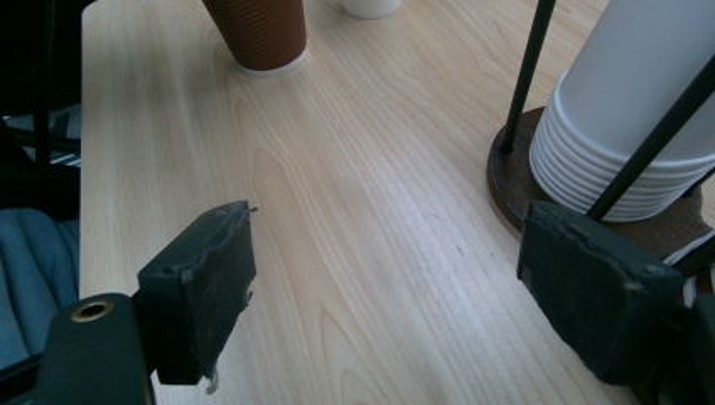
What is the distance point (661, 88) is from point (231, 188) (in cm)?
22.3

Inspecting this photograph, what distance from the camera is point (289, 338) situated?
0.184m

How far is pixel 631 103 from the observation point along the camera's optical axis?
14.0 centimetres

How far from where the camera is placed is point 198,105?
291 millimetres

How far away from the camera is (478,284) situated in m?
0.188

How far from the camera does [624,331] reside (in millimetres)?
64

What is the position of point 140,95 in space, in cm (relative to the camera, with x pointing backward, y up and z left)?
(-30.7, 9.0, 18.2)

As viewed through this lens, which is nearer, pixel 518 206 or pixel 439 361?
pixel 439 361

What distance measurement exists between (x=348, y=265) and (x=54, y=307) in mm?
170

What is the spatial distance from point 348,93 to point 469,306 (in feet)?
0.583

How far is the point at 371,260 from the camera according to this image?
0.202 metres

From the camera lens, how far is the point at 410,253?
0.202m

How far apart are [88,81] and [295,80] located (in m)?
0.195

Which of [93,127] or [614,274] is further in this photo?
[93,127]

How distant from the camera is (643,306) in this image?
6.2 centimetres

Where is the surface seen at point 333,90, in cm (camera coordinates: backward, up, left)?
(-28.4, 8.7, 1.8)

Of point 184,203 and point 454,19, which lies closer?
point 184,203

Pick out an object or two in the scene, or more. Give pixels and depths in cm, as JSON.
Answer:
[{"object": "brown cup", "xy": [257, 32], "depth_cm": 27.1}]
